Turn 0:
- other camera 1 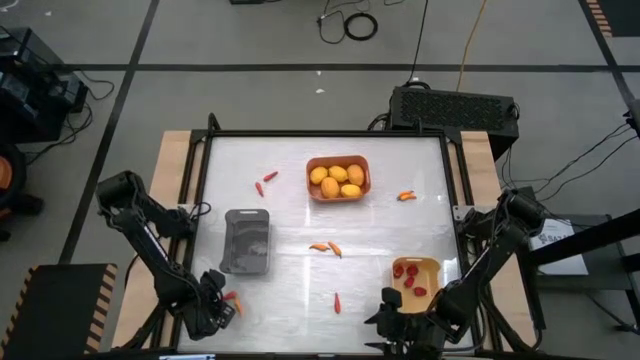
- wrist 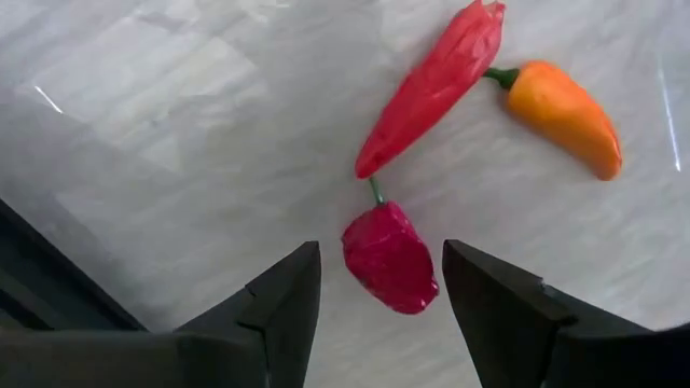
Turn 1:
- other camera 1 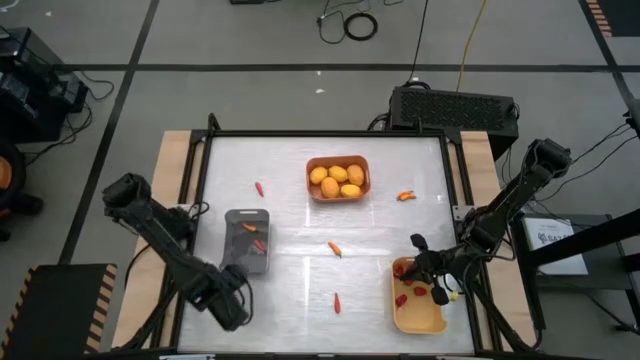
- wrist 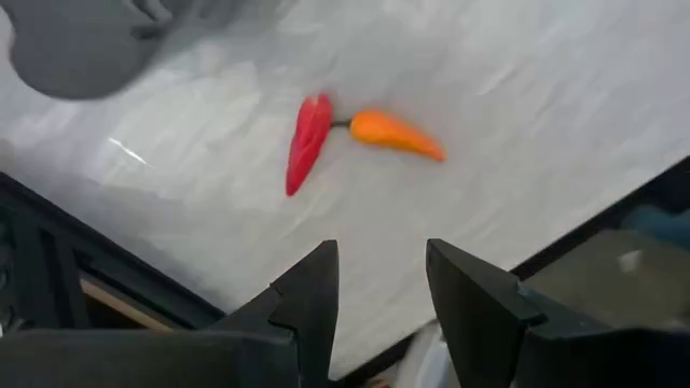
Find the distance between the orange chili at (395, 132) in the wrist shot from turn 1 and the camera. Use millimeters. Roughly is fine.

Approximately 166 millimeters

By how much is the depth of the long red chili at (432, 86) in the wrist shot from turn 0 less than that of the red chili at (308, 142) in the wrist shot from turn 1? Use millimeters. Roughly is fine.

78 millimeters

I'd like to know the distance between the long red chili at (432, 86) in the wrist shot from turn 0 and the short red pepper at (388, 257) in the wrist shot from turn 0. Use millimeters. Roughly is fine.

Approximately 48 millimeters

